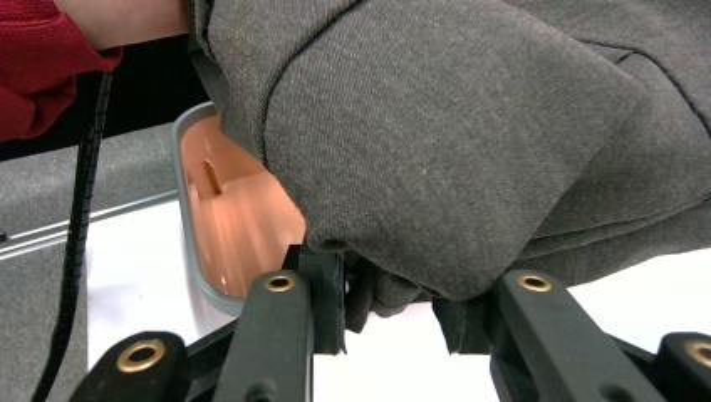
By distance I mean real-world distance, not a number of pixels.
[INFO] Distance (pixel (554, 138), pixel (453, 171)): 23 mm
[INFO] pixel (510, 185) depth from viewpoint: 72 mm
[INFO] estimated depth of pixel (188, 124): 291 mm
